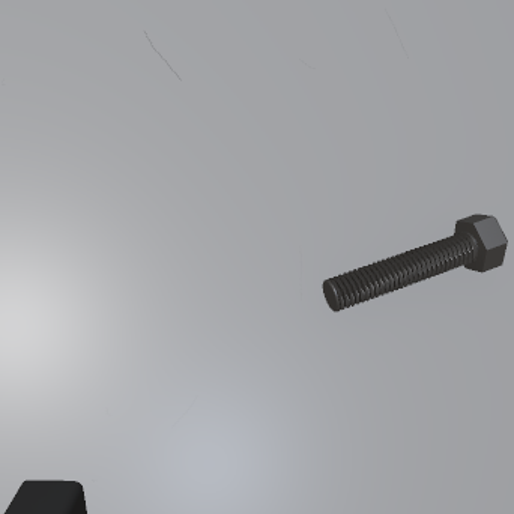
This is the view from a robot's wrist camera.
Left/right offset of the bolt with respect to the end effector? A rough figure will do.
Right by 3 cm.

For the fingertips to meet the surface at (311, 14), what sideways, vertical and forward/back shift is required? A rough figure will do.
Left by 1 cm, up by 7 cm, forward by 16 cm.

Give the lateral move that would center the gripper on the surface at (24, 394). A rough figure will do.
Left by 8 cm.

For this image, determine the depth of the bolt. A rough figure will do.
20 cm.

